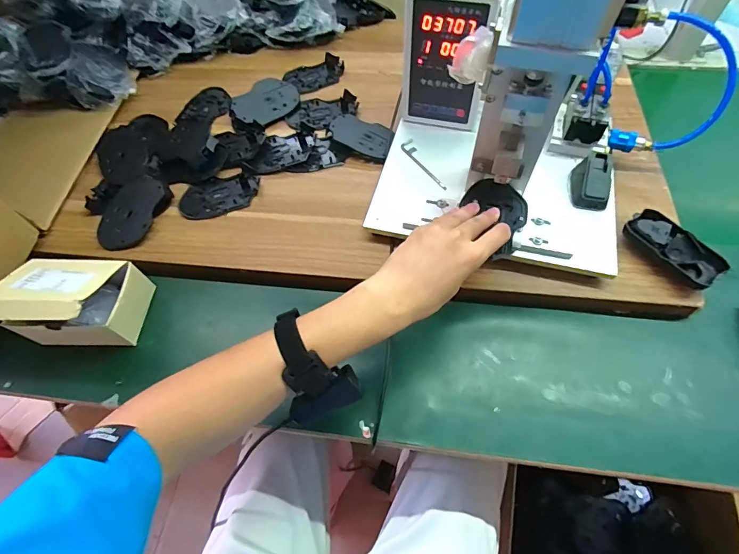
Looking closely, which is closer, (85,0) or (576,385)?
(576,385)

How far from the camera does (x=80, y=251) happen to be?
0.54 metres

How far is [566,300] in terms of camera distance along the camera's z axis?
1.587 feet

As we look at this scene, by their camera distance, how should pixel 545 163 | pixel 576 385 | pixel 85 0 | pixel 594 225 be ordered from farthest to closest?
pixel 85 0 > pixel 545 163 > pixel 594 225 > pixel 576 385

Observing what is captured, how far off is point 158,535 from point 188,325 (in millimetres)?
846

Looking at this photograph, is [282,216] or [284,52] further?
[284,52]

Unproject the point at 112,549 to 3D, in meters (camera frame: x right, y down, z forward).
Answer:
(-0.166, 0.175, 0.258)

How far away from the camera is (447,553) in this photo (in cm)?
47.6

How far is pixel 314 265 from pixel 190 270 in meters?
0.17

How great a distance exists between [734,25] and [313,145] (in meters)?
0.83

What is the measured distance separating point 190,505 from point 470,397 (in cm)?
100.5

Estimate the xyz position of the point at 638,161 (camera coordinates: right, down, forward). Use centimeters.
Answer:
(38.0, -16.3, 56.5)

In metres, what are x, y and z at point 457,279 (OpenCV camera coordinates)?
(0.083, 0.002, 0.379)

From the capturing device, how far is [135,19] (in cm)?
66.6

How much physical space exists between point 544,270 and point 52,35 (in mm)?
843

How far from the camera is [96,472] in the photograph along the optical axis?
0.906 feet

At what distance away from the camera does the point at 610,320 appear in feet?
1.58

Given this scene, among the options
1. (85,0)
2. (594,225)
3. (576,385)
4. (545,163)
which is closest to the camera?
(576,385)

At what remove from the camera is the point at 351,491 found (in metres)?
1.04

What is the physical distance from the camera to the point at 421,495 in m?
0.52

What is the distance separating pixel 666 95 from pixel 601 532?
82.5 cm

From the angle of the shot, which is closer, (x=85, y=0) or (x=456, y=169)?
(x=456, y=169)

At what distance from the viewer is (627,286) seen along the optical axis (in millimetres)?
474
